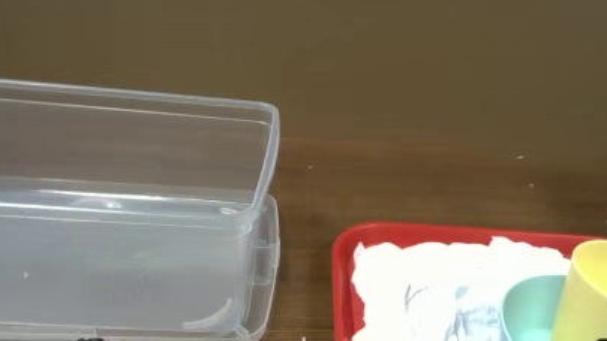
How distant is pixel column 399, row 117 from pixel column 71, row 93?
1. 7.3 in
2. 3.8 in
3. 14.2 in
4. 2.0 in
3
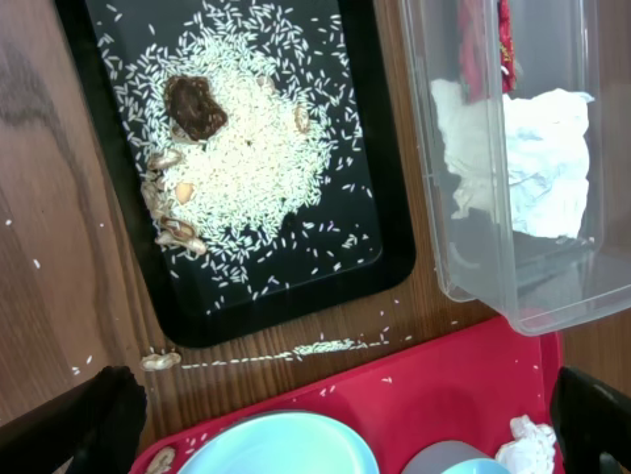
How distant is pixel column 314, row 300 from pixel column 0, row 298?
1. 5.9 in
2. 11.9 in
3. 17.0 in
4. 8.4 in
4
